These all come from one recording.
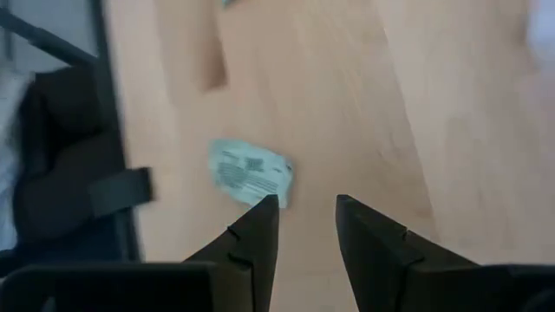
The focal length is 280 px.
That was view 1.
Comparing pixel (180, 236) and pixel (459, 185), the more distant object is pixel (180, 236).
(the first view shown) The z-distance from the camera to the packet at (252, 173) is sixteen centimetres.
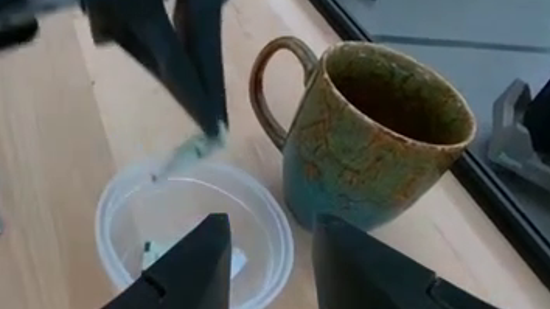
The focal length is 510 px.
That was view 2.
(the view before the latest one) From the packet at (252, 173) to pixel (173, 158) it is six centimetres.
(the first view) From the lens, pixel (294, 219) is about fifteen centimetres away.
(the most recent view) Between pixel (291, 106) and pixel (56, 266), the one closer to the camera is pixel (56, 266).
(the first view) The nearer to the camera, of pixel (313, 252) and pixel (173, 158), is pixel (313, 252).
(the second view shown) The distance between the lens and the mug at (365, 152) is twenty-eight centimetres.
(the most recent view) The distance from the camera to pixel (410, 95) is thirty-five centimetres.
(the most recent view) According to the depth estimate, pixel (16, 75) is thirty-six centimetres from the camera.
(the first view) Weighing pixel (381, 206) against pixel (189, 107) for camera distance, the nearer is pixel (381, 206).
